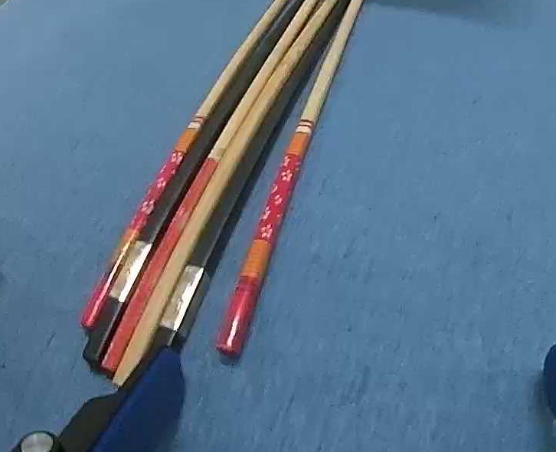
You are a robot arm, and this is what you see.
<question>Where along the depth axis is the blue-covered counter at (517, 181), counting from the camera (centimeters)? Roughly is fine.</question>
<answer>15 centimeters</answer>
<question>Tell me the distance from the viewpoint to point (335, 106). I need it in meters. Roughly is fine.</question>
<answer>0.18 meters</answer>
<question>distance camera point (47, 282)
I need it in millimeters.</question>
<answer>151 millimeters</answer>
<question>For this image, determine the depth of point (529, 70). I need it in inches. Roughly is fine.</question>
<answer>7 inches</answer>
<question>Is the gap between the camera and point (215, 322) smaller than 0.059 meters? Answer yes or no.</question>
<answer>no</answer>
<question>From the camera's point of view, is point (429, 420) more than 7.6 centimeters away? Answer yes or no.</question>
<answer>yes</answer>
